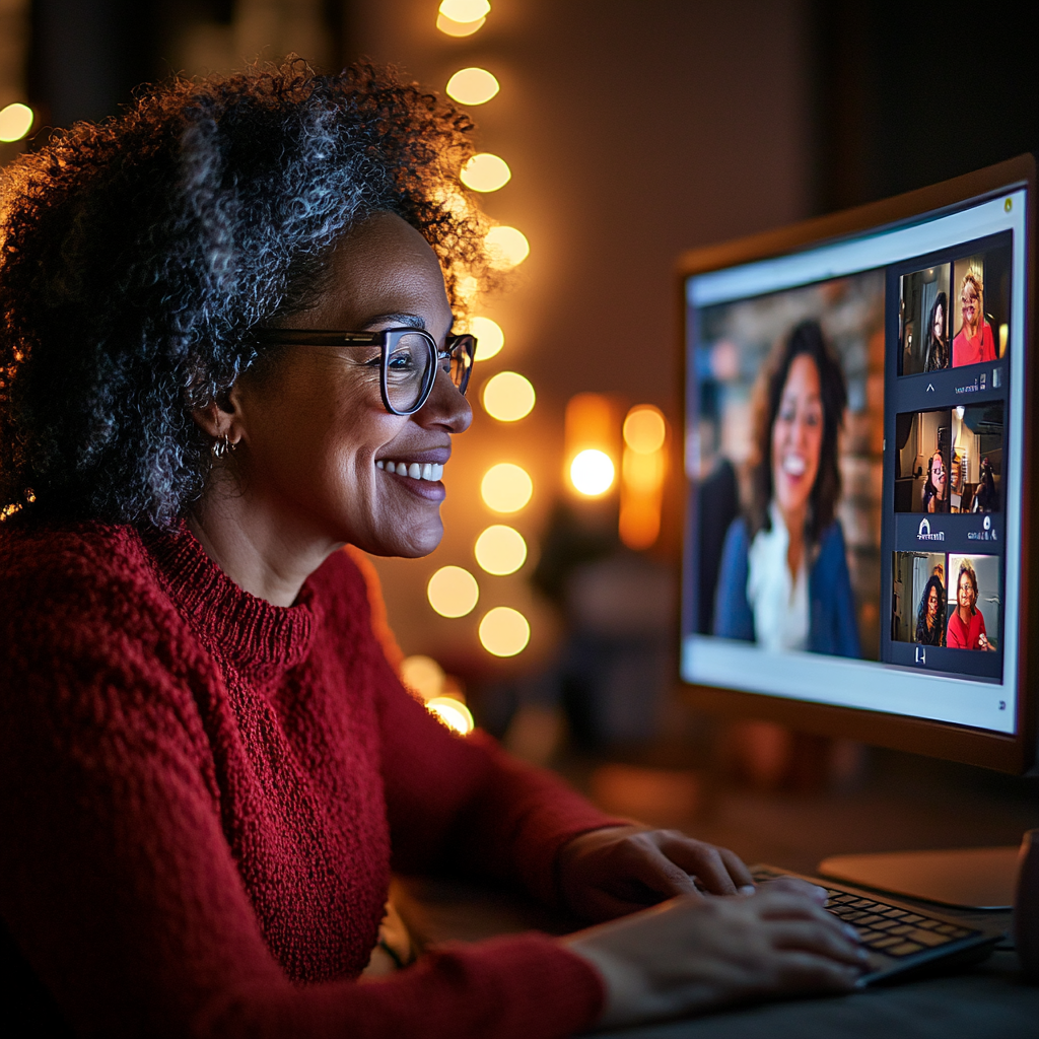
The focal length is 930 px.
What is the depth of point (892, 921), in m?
0.667
